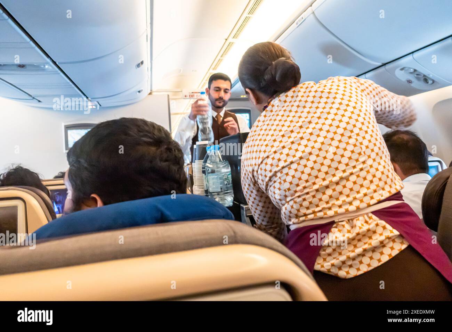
Measured in 3D, the distance from the blue neck pillow at pixel (135,215) to the large water bottle at pixel (218,177) is 97 cm.
Measured from the camera, the blue neck pillow is 68 cm away.
Of the two, the polka dot blouse and the large water bottle at pixel (218,177), the one nearest the camera is the polka dot blouse.
Looking at the spot at (88,177) and the spot at (276,134), the camera sits closer to the spot at (88,177).
The scene depth at the spot at (375,257) is 99 cm.
